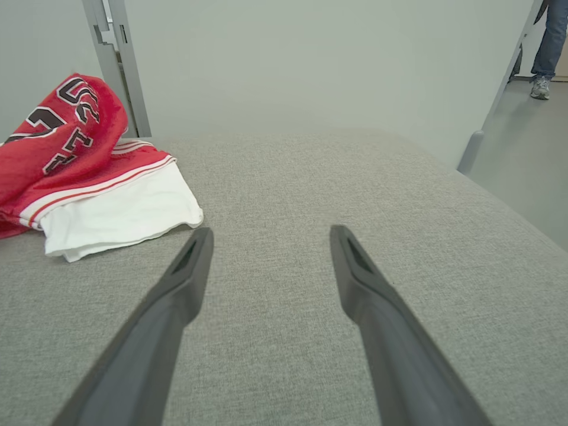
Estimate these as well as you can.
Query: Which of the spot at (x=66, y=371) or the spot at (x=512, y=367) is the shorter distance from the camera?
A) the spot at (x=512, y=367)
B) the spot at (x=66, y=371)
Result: B)
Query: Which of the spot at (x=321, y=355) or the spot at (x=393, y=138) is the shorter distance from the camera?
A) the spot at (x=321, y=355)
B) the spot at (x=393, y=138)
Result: A)
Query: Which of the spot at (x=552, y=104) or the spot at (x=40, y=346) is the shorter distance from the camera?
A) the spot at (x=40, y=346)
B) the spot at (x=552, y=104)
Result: A)
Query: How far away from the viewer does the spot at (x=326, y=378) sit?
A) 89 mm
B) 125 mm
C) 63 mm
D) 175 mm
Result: D)
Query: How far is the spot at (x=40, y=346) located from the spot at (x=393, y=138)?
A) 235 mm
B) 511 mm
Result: B)
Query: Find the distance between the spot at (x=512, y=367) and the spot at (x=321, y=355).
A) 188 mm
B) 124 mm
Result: B)
